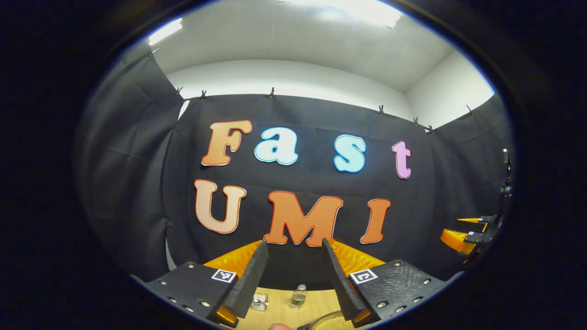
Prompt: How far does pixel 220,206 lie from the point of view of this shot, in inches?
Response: 20in.

